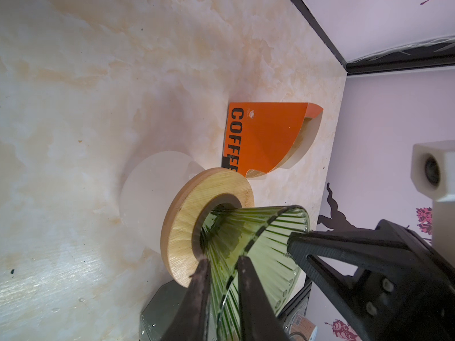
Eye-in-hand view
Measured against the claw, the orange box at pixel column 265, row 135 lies right.
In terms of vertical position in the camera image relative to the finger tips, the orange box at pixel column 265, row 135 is further up.
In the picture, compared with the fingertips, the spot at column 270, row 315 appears lower.
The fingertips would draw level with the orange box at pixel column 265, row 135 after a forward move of 166 mm.
